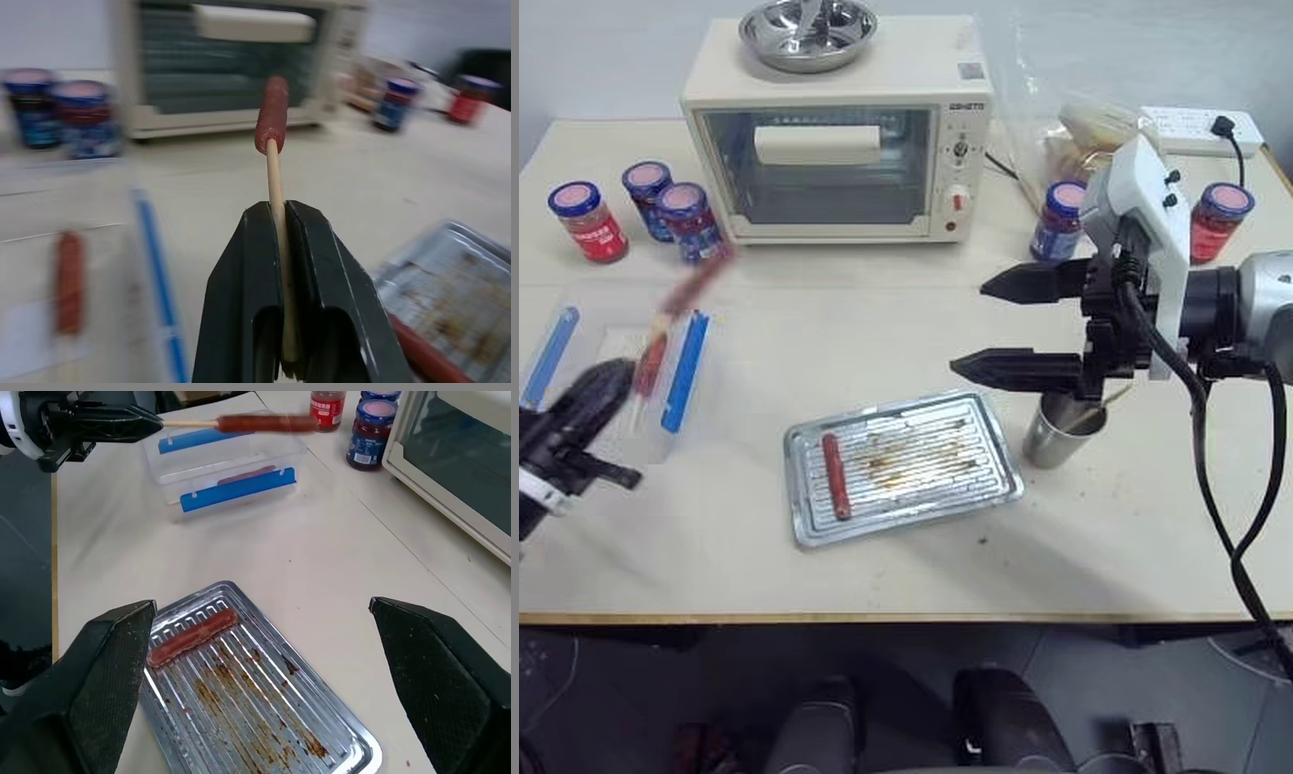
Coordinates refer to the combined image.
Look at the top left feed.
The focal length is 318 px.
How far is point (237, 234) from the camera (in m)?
0.08
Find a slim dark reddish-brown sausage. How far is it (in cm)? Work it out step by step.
Position in the image: (270, 115)
Edges: (259, 114), (287, 116)
Span in pixels = sqrt((287 - 259)^2 + (116 - 114)^2) = 28 px
Actual span: about 1.3 cm
Distance from the camera = focal length * actual span / span in pixels = 318 * 1.3 / 28 = 14.8 cm
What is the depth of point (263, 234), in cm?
7.3
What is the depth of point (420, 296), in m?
0.26
